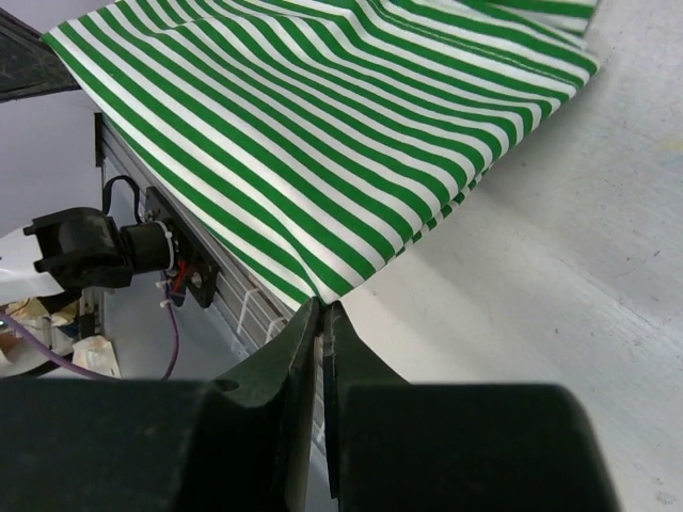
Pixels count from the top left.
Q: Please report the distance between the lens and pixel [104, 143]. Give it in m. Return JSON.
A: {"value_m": 0.718}
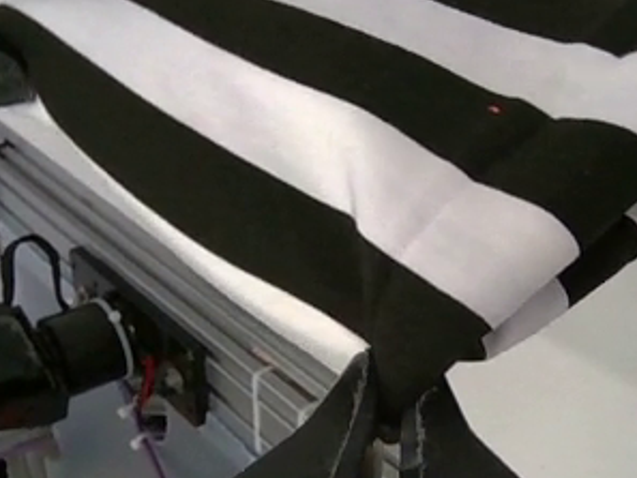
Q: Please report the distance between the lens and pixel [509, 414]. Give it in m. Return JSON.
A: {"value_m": 0.344}
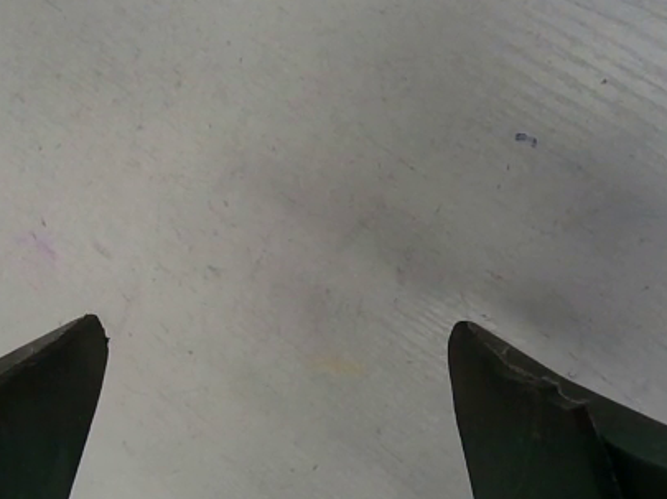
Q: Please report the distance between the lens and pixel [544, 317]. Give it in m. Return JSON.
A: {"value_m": 0.212}
